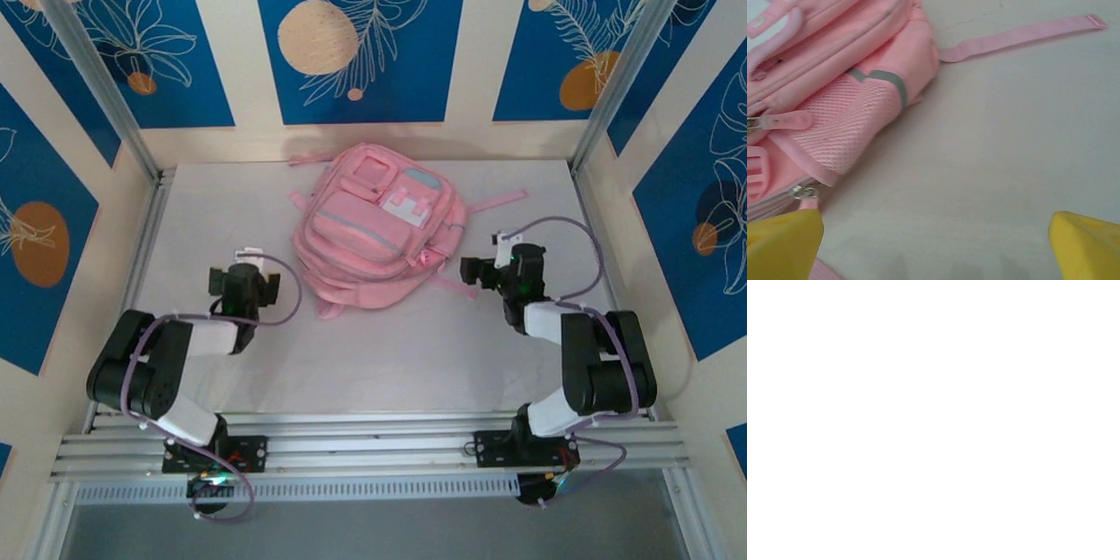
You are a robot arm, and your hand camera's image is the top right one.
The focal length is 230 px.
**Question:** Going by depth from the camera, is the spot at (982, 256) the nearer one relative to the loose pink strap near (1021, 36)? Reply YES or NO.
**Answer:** YES.

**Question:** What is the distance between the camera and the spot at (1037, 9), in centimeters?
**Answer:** Around 27.9 cm.

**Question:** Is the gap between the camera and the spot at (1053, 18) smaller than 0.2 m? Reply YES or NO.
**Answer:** NO.

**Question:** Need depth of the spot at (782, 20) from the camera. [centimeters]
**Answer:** Around 17.5 cm.

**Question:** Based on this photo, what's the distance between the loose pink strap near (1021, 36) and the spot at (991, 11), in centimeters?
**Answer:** Around 6.1 cm.

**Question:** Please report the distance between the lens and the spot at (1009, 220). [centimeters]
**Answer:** Around 15.5 cm.

